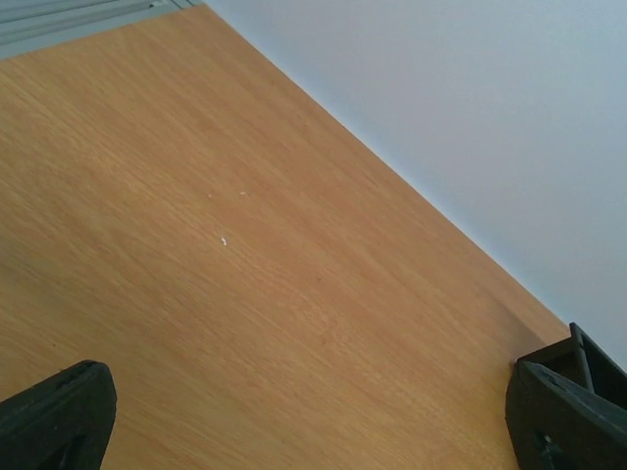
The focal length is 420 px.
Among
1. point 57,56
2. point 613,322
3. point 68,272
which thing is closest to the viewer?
point 68,272

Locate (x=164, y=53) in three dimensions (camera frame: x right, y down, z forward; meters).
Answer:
(-0.149, -0.182, 0.418)

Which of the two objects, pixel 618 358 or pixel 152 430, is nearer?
pixel 152 430

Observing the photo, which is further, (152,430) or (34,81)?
(34,81)

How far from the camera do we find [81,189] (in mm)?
274

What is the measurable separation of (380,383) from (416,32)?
408 millimetres

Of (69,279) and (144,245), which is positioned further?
(144,245)

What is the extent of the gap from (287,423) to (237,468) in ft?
0.146

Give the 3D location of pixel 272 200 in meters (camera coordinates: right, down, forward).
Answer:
(-0.038, -0.032, 0.388)

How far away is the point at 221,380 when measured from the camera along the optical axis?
0.257m

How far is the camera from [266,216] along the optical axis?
371 millimetres

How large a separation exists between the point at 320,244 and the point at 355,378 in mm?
126

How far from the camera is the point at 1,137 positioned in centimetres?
26.1

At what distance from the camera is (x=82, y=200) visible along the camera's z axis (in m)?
0.270

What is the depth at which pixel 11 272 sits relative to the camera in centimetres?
22.0

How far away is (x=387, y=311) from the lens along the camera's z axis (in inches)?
15.65

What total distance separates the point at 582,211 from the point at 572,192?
0.034 metres

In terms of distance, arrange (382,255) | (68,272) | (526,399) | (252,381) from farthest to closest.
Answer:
(382,255) > (252,381) > (68,272) > (526,399)

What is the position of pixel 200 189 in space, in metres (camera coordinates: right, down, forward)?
(-0.092, -0.037, 0.340)

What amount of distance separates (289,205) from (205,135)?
100 millimetres

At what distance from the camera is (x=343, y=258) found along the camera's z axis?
0.403m

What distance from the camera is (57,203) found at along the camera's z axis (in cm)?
25.8

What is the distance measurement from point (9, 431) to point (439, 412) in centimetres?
35.8
